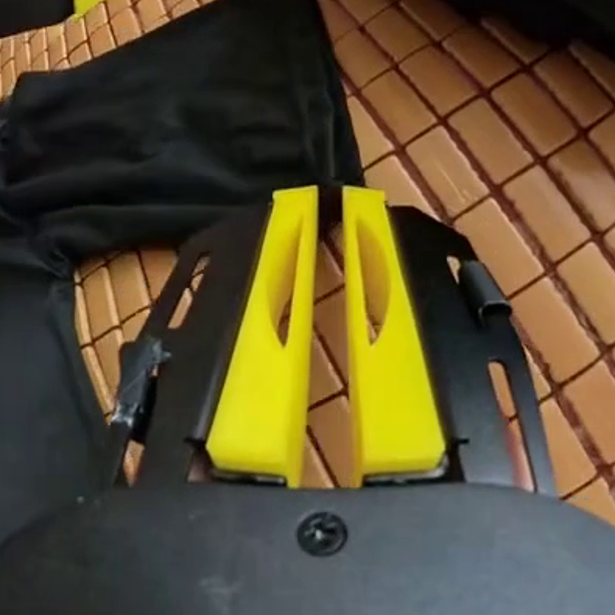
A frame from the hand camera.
The point at 103,262 has a depth from the camera of 10.1 inches.
Of the point at 179,181 and the point at 606,282, the more remote from the camera is the point at 179,181.
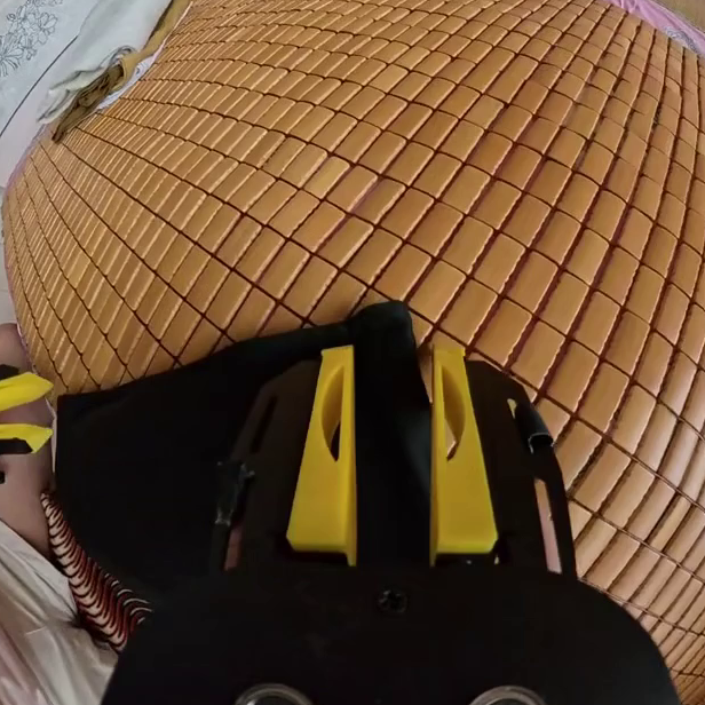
The point at 127,244 has a depth from the camera of 11.5 inches.
Of the point at 535,115 and the point at 165,248, the more remote from the camera is the point at 165,248.
